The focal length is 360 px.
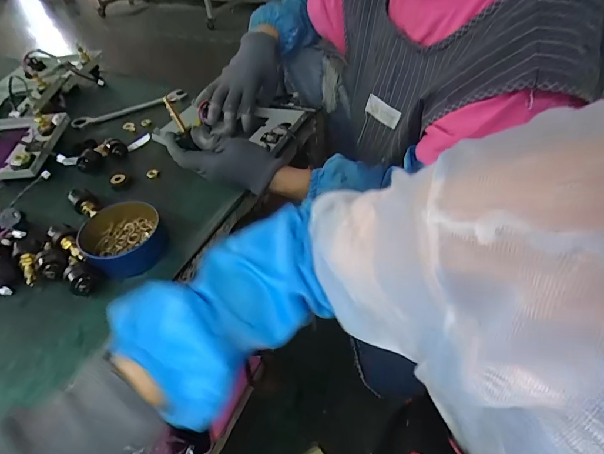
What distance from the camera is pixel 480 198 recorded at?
175 mm

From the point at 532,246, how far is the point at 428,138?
1.080 feet

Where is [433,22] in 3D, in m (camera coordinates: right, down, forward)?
(0.174, -0.271, 0.477)

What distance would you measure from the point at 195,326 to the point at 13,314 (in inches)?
11.92

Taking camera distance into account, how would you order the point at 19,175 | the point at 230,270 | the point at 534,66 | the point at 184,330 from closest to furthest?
the point at 184,330
the point at 230,270
the point at 534,66
the point at 19,175

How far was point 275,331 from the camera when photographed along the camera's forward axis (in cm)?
29.8

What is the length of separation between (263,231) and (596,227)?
0.228 metres

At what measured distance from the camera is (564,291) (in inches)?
5.86

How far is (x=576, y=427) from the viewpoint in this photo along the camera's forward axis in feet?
0.590

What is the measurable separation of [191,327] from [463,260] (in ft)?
0.556

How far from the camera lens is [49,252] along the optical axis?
42.6 cm

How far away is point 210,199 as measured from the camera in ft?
1.690

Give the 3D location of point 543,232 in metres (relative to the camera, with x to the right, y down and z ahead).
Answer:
(0.101, 0.002, 0.151)

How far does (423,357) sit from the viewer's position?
0.926 ft

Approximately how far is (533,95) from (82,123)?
696 mm

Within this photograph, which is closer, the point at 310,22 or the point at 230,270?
the point at 230,270

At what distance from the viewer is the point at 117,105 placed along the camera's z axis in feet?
2.391

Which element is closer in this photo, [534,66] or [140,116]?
[534,66]

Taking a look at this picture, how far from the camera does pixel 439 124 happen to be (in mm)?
433

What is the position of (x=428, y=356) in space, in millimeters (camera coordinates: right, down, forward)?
(97, 99, 275)

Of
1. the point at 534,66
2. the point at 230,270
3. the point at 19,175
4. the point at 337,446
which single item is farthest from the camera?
the point at 337,446

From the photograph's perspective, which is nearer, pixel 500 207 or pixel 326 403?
pixel 500 207

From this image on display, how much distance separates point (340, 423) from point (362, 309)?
817mm
